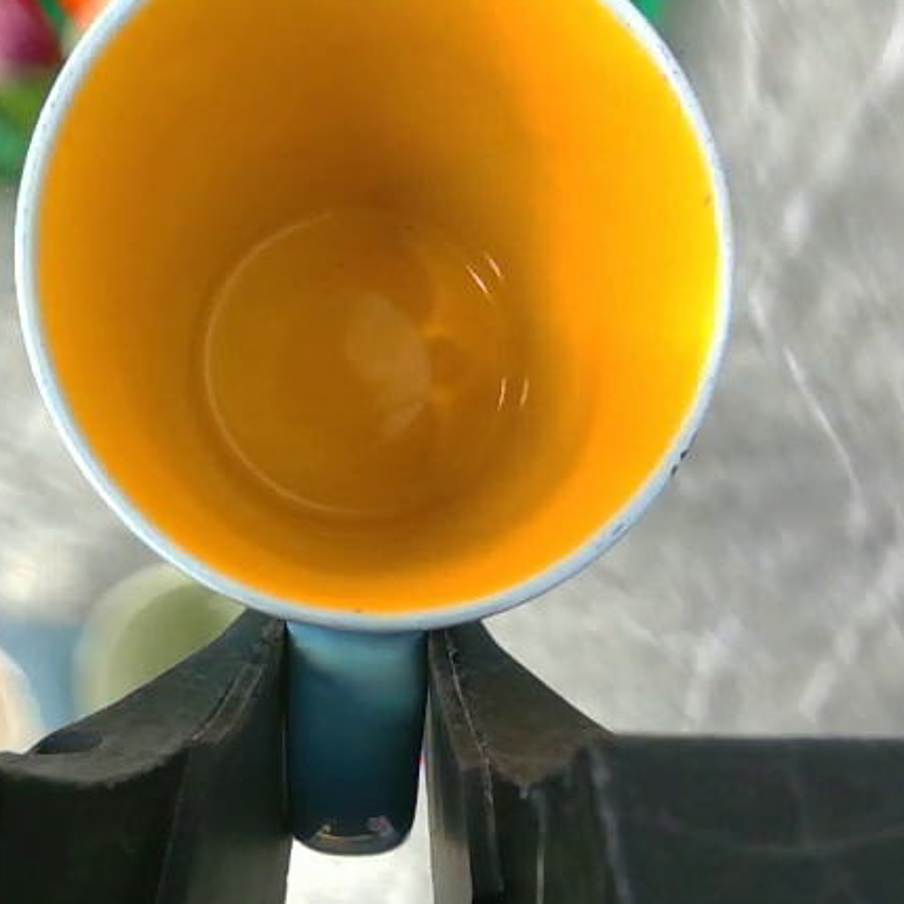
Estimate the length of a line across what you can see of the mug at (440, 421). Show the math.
Physical span: about 7.3 cm
Edge pixels: (55, 421), (698, 421)
Span in the image = 698 - 55 = 643 px
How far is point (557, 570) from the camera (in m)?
0.093
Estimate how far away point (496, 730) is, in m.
0.079
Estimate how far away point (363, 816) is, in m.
0.125
